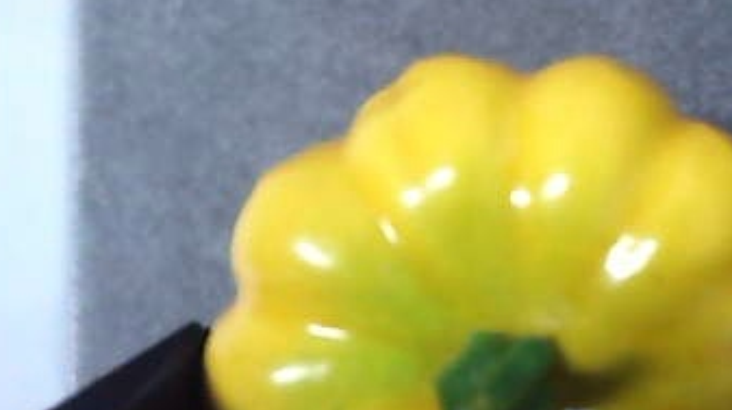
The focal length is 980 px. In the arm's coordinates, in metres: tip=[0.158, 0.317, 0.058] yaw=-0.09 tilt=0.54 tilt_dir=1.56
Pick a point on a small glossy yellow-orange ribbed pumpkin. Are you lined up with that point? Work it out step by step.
Small glossy yellow-orange ribbed pumpkin: pixel (518, 339)
Going straight down, the gripper lands at: (520, 353)
Error right in the picture ≈ 0.000 m
Error up in the picture ≈ 0.003 m
Picture right, in the arm's axes = (cos(yaw), sin(yaw)) = (cos(-0.09), sin(-0.09)) = (0.996, -0.090)
Picture up, in the arm's axes = (-sin(yaw), cos(yaw)) = (0.090, 0.996)
Move = error right × picture right + error up × picture up = 0.000 × (0.996, -0.090) + 0.003 × (0.090, 0.996) = (0.000, 0.003) m
New position = tip + move = (0.158, 0.317) + (0.000, 0.003) = (0.158, 0.320) m
Length of the move = √(0.000² + 0.003²) = 0.003 m
Lined up (within 0.02 m)? 0.003 < 0.02, so yes
